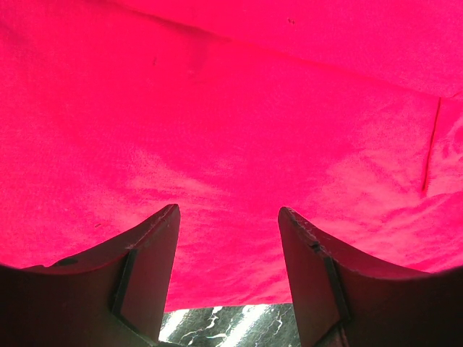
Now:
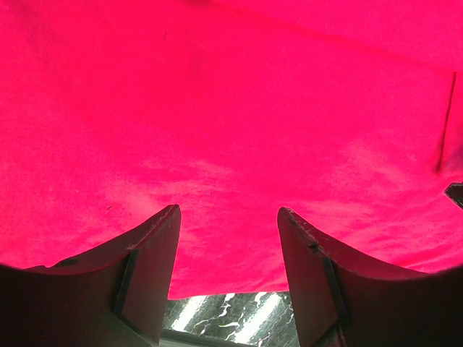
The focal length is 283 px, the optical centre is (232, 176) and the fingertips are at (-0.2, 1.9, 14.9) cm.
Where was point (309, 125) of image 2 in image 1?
[297, 147]
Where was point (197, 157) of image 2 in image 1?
[186, 177]
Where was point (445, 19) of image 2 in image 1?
[431, 48]
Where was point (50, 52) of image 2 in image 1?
[39, 76]
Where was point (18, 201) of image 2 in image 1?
[5, 220]
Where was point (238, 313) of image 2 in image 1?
[225, 325]
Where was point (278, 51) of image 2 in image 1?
[267, 77]
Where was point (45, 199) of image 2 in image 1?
[33, 217]
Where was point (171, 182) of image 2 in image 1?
[160, 201]
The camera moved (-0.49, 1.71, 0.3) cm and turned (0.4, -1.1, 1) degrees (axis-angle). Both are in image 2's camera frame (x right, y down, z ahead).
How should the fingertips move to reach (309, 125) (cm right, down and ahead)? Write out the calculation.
Same point in image 1: (297, 147)
Lens distortion: small
With the camera's turn undone = (297, 147) rotated by (-0.4, 1.1, -1) degrees = (302, 148)
Disparity in y = 148 - 125 = 23 px
Pixels from centre = 148 - 176 = -28 px
Depth = (focal length · move down - pixels from centre · move ahead) / disparity = (283 · 1.71 - (-28) · 0.3) / 23 = (483.93 - (-8.4)) / 23 = 492.33 / 23 = 21.4 cm
Right of the camera = (x - centre x) · depth / focal length = (309 - 232) · 21.4 / 283 = 5.8 cm
Down from the camera = (y - centre y) · depth / focal length = (125 - 176) · 21.4 / 283 = -3.9 cm
Offset = (right, down, depth) - fingertips = (5.8, -3.9, 21.4) - (-0.2, 1.9, 14.9) = (6.0, -5.8, 6.5) cm
Between the fingers? no
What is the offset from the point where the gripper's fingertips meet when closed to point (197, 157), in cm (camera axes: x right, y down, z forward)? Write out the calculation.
Same point in image 1: (186, 177)
Lens distortion: small
With the camera's turn undone = (186, 177) rotated by (-0.4, 1.1, -1) degrees = (192, 180)
Disparity in y = 180 - 157 = 23 px
Pixels from centre = 180 - 176 = 4 px
Depth = (focal length · move down - pixels from centre · move ahead) / disparity = (283 · 1.71 - 4 · 0.3) / 23 = (483.93 - 1.2) / 23 = 482.73 / 23 = 21.0 cm
Right of the camera = (x - centre x) · depth / focal length = (197 - 232) · 21.0 / 283 = -2.6 cm
Down from the camera = (y - centre y) · depth / focal length = (157 - 176) · 21.0 / 283 = -1.4 cm
Offset = (right, down, depth) - fingertips = (-2.6, -1.4, 21.0) - (-0.2, 1.9, 14.9) = (-2.4, -3.3, 6.1) cm
Between the fingers? no
